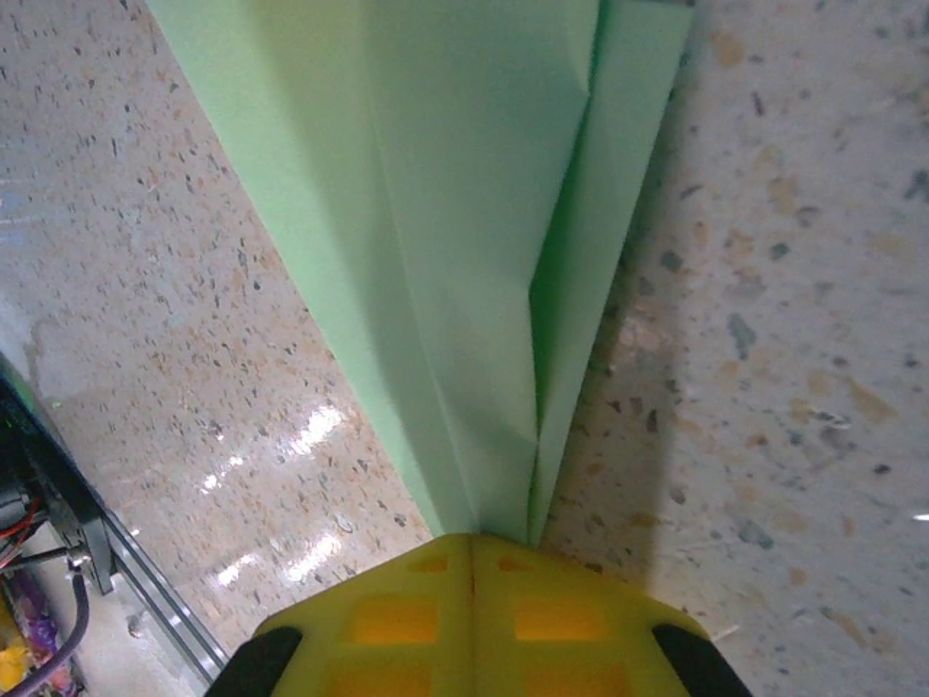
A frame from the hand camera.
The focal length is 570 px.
Operator: Calculate the tool-frame translation, excluding approach, that aligns the gripper with the green sheet at column 440, row 156.
Robot: Left by 0.4 centimeters, then up by 6.4 centimeters.
Operator: Camera distance of the green sheet at column 440, row 156?
Robot: About 6.6 centimeters.
